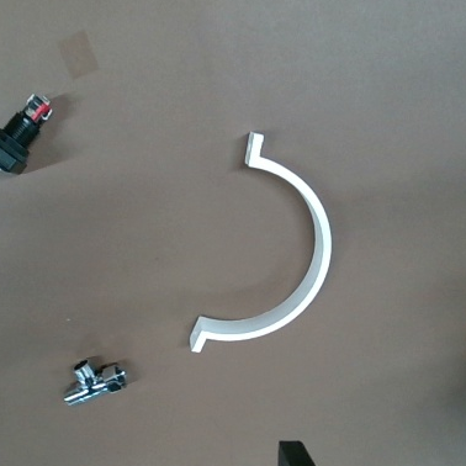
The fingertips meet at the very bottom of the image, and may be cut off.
What horizontal-and-vertical displacement aligns the gripper with the white curved strip at (322, 245)? [inches] Just the number. Count right and down as positive. -> [+5.4, -2.5]
How far past the fingertips, in the pointing direction, is the white curved strip at (322, 245)? [inches] Just the number. -> 9.4
